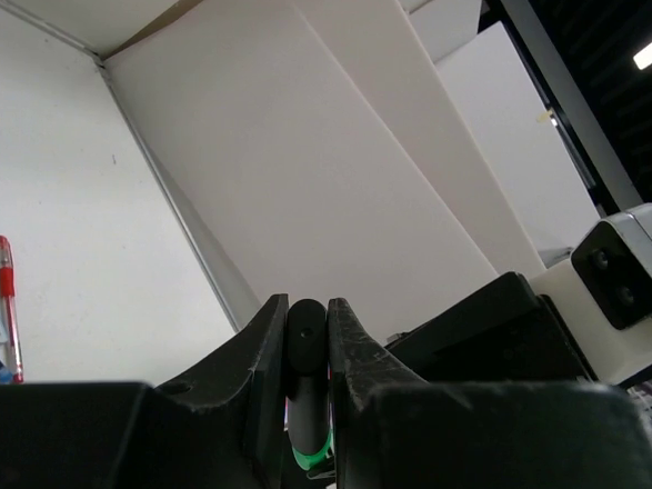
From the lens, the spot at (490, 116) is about 1.825 m away.
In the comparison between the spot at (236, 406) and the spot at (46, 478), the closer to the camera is the spot at (46, 478).
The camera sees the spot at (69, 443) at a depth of 0.031 m.
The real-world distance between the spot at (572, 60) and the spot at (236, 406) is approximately 4.961 m.
